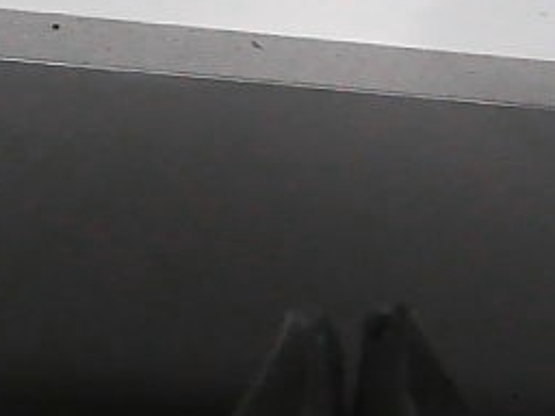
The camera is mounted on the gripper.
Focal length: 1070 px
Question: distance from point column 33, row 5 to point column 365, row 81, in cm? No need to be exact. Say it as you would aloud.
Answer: nineteen centimetres

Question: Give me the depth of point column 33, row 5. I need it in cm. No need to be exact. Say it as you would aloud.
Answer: fifty-seven centimetres

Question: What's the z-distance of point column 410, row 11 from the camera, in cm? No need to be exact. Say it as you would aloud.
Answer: fifty-seven centimetres

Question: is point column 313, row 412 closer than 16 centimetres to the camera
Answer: yes

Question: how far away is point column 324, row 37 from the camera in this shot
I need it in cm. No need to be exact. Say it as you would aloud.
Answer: fifty-eight centimetres

